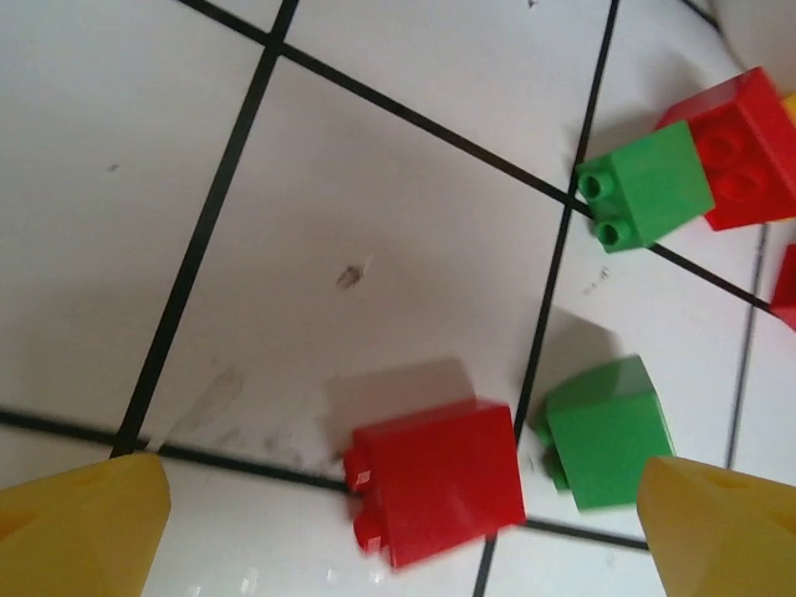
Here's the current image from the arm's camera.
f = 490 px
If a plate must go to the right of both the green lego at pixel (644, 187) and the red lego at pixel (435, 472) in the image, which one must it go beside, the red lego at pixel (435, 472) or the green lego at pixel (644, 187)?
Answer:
The green lego.
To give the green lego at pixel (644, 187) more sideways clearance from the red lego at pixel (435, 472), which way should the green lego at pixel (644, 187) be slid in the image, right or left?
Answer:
Right.
